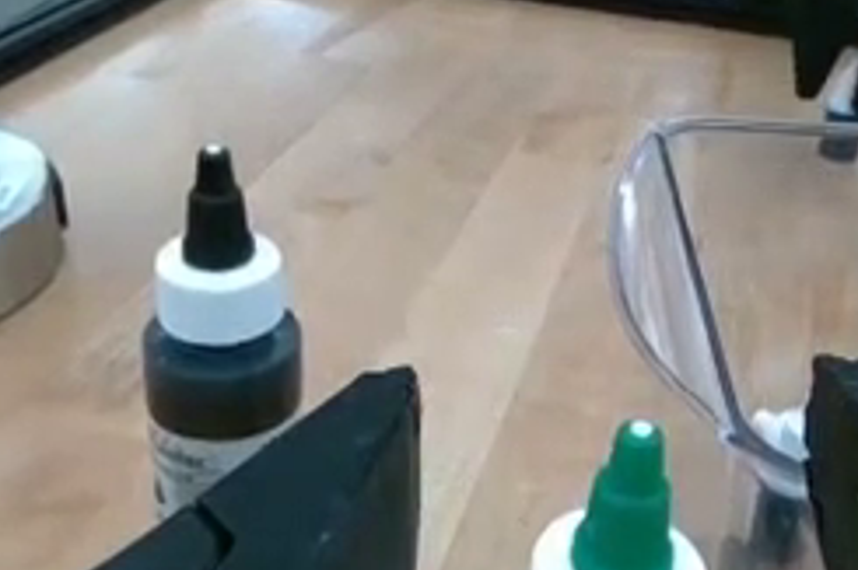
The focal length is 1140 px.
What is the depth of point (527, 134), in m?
0.55
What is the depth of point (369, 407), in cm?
9.3
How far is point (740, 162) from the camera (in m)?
0.54
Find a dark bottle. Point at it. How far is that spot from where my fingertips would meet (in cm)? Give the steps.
Where the fingertips would meet: pixel (605, 391), depth ≈ 11.0 cm
Dark bottle: pixel (222, 344), depth ≈ 24.3 cm
Forward = object depth − fingertip depth = 24.3 − 11.0 = 13.3 cm
Right of the fingertips ≈ -6.9 cm
Down from the fingertips ≈ 1.3 cm
Distance = √(forward² + right² + down²) = √(13.3² + (-6.9)² + 1.3²) = 15.0 cm
